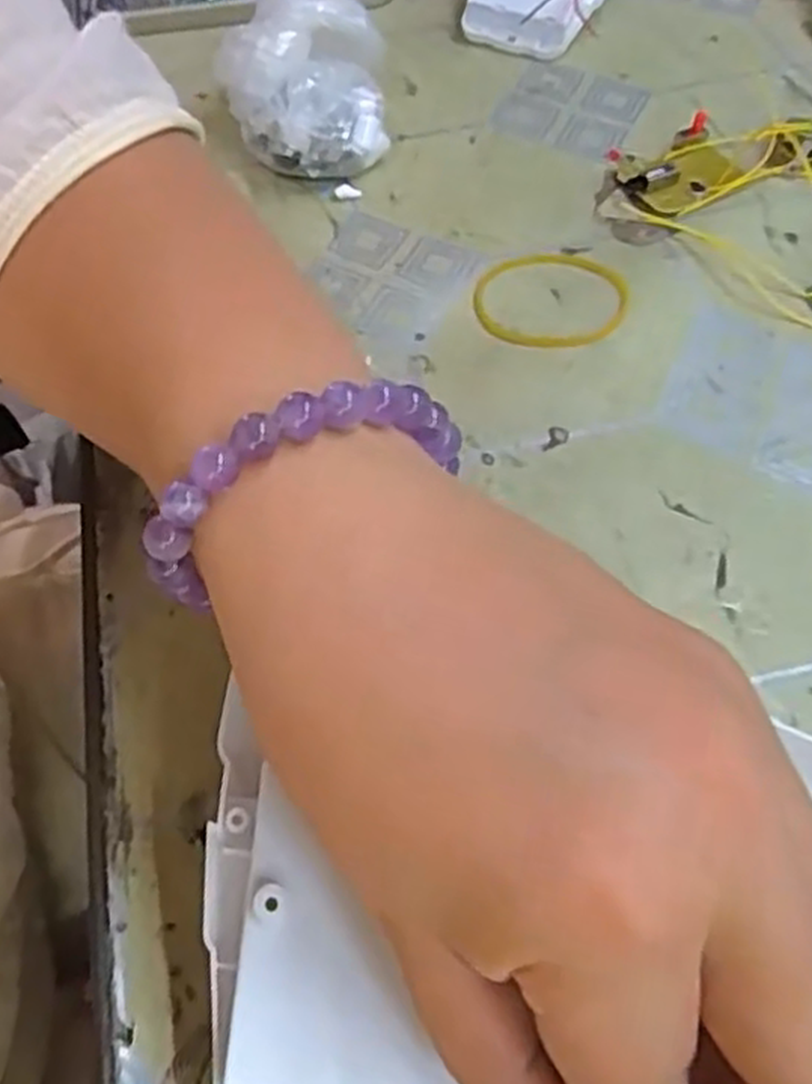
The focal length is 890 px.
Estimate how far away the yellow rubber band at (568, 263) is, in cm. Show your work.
Edges: (471, 299), (630, 299)
Real size ≈ 5.3 cm
Size in pixels = 630 − 471 = 159 px
Distance = focal length × real size ÷ size in pixels = 890 × 5.3 ÷ 159 = 29.7 cm
